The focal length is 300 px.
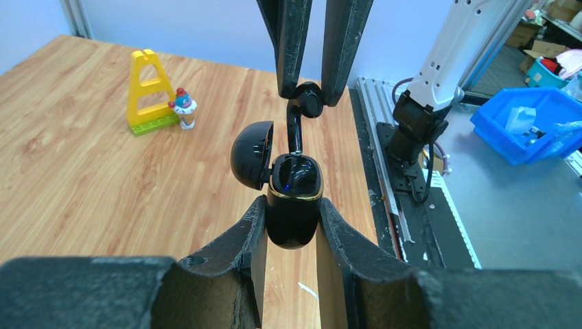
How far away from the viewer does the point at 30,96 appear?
53.5 centimetres

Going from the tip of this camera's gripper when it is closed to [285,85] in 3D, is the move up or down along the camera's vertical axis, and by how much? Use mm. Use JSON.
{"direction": "up", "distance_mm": 50}

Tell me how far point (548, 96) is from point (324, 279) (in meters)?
0.926

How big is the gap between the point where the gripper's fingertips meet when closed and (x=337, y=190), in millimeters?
379

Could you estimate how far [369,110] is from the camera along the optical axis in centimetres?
72.1

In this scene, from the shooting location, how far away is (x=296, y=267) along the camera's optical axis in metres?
0.407

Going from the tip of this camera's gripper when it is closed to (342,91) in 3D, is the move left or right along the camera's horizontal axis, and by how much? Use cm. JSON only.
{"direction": "right", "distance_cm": 2.0}

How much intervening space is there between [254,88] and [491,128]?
56.1cm

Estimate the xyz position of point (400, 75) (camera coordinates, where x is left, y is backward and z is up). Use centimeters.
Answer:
(-29.1, -82.8, 25.8)

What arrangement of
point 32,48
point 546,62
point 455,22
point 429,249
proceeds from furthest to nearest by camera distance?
point 546,62
point 32,48
point 429,249
point 455,22

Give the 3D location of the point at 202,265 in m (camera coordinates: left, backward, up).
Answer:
(0.022, -0.068, -0.023)

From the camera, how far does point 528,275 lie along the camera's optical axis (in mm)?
35

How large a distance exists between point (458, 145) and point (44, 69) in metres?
0.908

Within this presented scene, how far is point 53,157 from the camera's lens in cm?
45.5

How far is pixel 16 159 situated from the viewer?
0.440m

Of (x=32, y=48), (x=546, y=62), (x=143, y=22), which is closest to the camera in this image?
(x=32, y=48)

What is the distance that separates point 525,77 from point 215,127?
3958 mm

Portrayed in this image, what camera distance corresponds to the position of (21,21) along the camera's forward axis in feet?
1.936

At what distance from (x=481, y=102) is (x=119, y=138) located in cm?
89.1

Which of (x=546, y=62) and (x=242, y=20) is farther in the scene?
(x=546, y=62)

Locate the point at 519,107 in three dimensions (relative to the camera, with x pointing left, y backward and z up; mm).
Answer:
(-554, -730, 148)

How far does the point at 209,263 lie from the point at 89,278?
0.129ft

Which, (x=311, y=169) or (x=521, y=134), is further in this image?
(x=521, y=134)

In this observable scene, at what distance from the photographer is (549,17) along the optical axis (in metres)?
3.790

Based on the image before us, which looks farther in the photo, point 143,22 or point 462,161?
point 143,22

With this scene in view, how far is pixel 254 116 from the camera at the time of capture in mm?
621

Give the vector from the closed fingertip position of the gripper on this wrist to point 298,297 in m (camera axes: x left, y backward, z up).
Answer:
(-0.004, -0.231, -0.151)
